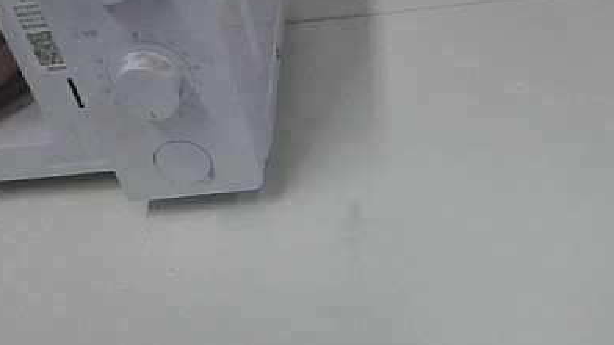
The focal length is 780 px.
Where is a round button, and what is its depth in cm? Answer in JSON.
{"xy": [184, 163], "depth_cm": 49.9}
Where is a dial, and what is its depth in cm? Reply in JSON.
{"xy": [149, 82], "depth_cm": 43.9}
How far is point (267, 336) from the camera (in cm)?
46.2
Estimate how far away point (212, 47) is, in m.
0.44
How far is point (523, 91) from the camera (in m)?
0.59
